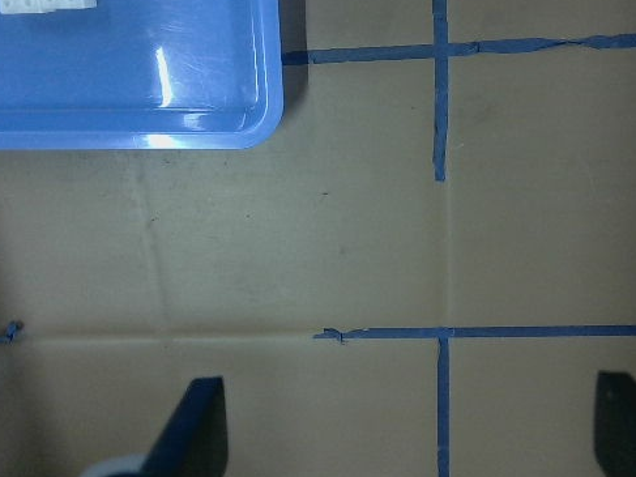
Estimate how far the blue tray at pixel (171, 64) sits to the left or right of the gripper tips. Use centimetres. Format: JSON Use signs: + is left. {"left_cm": 15.8}
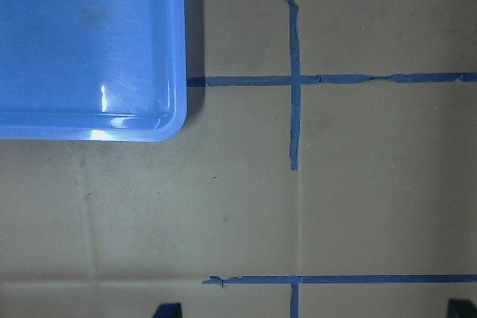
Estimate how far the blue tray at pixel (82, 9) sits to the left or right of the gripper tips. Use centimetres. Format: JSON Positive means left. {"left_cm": 22.2}
